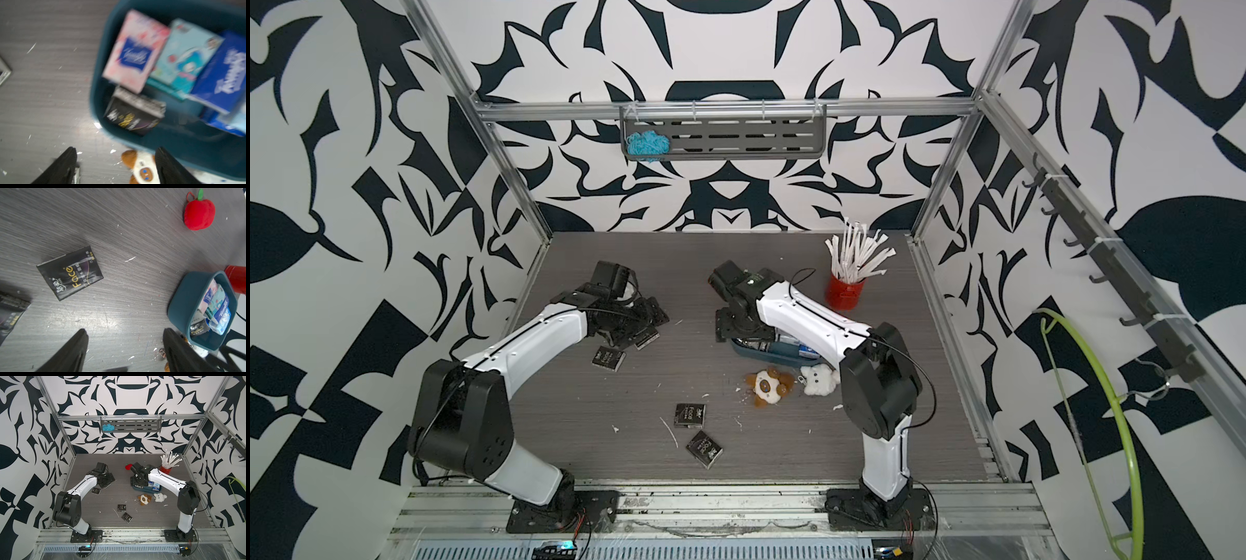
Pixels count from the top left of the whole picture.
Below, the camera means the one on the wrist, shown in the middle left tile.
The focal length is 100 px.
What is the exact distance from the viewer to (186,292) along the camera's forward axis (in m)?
0.233

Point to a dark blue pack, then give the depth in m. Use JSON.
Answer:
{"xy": [222, 309], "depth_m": 0.275}

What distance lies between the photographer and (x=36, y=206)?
0.115 meters

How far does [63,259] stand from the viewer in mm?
120

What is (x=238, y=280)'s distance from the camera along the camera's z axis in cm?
34.2

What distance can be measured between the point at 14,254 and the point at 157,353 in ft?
1.138

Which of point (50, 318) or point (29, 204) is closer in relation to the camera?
point (29, 204)

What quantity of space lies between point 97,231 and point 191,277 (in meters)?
0.229

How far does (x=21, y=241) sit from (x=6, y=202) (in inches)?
1.45

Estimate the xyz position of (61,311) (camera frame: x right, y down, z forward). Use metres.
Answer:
(-0.090, 0.043, 0.151)

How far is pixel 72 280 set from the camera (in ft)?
0.420

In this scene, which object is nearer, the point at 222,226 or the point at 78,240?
the point at 78,240

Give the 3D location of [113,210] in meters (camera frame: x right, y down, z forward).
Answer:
(-0.014, -0.100, 0.154)

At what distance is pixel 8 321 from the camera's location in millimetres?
109

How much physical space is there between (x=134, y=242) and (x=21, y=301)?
0.176 m

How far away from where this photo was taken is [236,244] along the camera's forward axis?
1.254ft

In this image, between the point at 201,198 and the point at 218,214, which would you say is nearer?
the point at 201,198

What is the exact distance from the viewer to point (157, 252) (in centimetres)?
21.0
